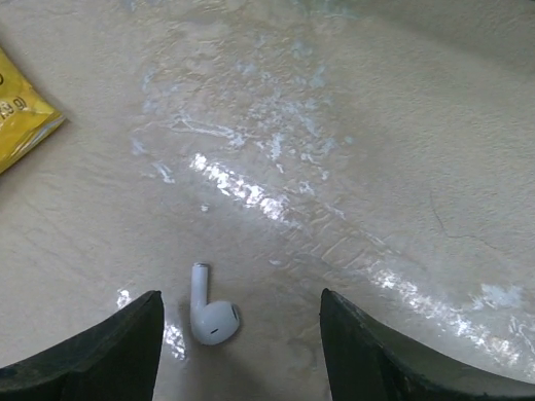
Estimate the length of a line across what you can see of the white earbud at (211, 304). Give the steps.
Actual span ~ 1.7 cm
Opposite edges: (190, 304), (233, 304)
Apparent span = 233 - 190 = 43 px
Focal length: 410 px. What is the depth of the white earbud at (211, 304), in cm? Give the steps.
Distance = focal length * actual span / apparent span = 410 * 1.7 / 43 = 16.2 cm
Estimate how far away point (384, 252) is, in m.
0.150
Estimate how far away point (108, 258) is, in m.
0.171
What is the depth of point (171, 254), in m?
0.166
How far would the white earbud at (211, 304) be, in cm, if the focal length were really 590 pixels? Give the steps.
Distance = focal length * actual span / apparent span = 590 * 1.7 / 43 = 23.3 cm
